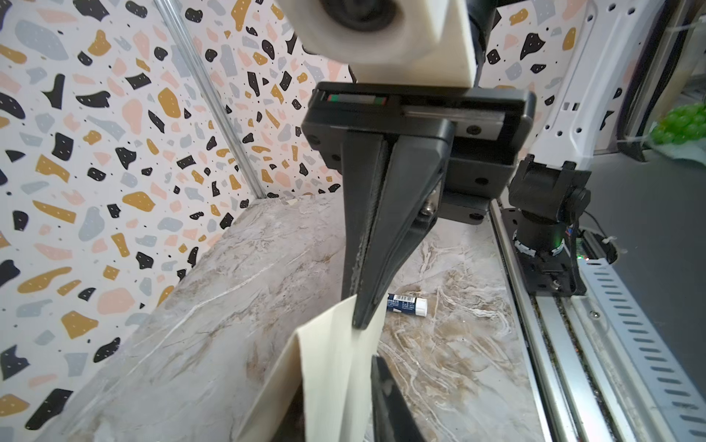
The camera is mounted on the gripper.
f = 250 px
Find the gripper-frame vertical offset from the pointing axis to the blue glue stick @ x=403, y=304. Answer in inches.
7 inches down.

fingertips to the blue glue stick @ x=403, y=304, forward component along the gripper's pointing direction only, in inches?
9 inches.

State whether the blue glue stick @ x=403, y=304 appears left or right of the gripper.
Right.

